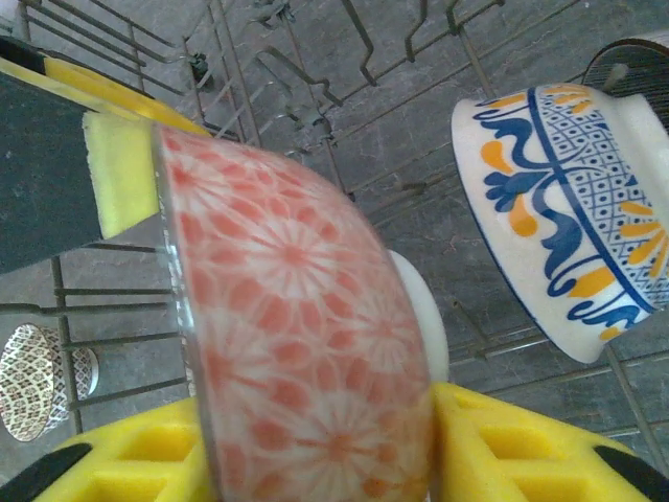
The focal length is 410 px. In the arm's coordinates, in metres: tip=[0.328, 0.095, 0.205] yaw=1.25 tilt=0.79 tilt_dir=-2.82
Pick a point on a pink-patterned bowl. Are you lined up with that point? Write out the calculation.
Pink-patterned bowl: pixel (296, 314)
Going straight down, the gripper lands at: (495, 343)
Gap right in the picture: about 0.013 m (measured parallel to the ground, though from here the point appears left of the landing spot)
Gap up in the picture: about 0.020 m
Picture right, in the arm's axes = (cos(yaw), sin(yaw)) = (cos(1.25), sin(1.25)) = (0.315, 0.949)
Picture up, in the arm's axes = (-sin(yaw), cos(yaw)) = (-0.949, 0.315)
Move = gap right * picture right + gap up * picture up = 0.013 * (0.315, 0.949) + 0.020 * (-0.949, 0.315) = (-0.015, 0.019) m
New position = tip + move = (0.328, 0.095) + (-0.015, 0.019) = (0.313, 0.114) m
Length of the move = sqrt((-0.015)^2 + 0.019^2) = 0.024 m
Lined up (within 0.02 m)? 0.024 >= 0.02, so no
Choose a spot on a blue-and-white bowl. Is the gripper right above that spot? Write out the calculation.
Blue-and-white bowl: pixel (562, 162)
Going straight down, the gripper lands at: (495, 343)
Gap right in the picture: about 0.047 m
Gap up in the picture: about 0.066 m
Picture right, in the arm's axes = (cos(yaw), sin(yaw)) = (cos(1.25), sin(1.25)) = (0.315, 0.949)
Picture up, in the arm's axes = (-sin(yaw), cos(yaw)) = (-0.949, 0.315)
Move = gap right * picture right + gap up * picture up = 0.047 * (0.315, 0.949) + 0.066 * (-0.949, 0.315) = (-0.048, 0.065) m
New position = tip + move = (0.328, 0.095) + (-0.048, 0.065) = (0.280, 0.160) m
Length of the move = sqrt((-0.048)^2 + 0.065^2) = 0.081 m
Lined up (within 0.02 m)? 0.081 >= 0.02, so no
